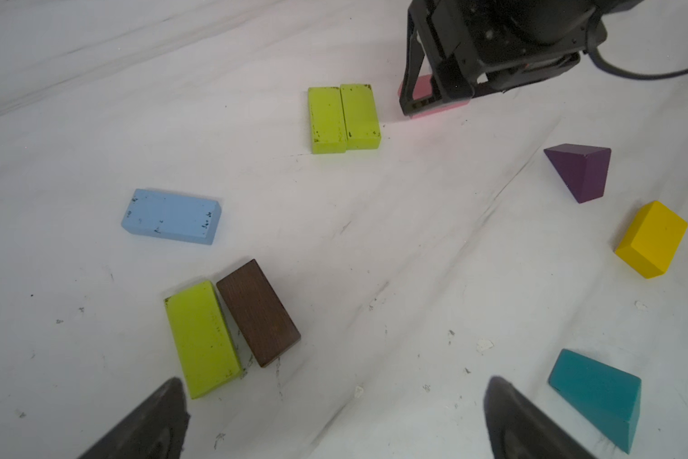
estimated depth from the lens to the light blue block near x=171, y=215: 0.220 meters.
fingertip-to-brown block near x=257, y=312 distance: 0.115 meters.
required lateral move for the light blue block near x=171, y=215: Left.
